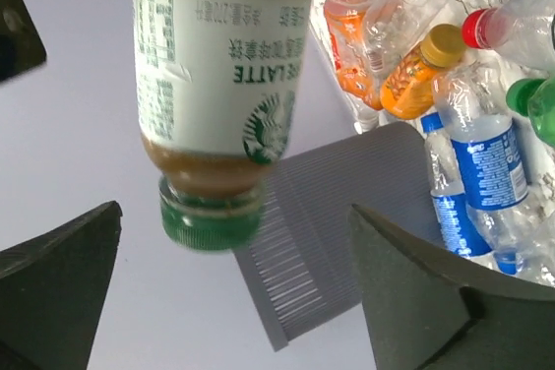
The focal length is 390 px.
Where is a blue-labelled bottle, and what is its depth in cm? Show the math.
Position in the image: (505, 213)
Edge pixels: (461, 66), (516, 250)
Apparent span = √((516 - 461)² + (250 - 66)²) = 192 px
Real span ≈ 19.3 cm
Depth = focal length × real span / apparent span = 390 × 19.3 / 192 = 39.2 cm
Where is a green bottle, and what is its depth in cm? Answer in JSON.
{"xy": [535, 99], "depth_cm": 28.6}
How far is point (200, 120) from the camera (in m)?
0.111
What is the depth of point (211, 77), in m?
0.106
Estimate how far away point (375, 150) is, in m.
0.528
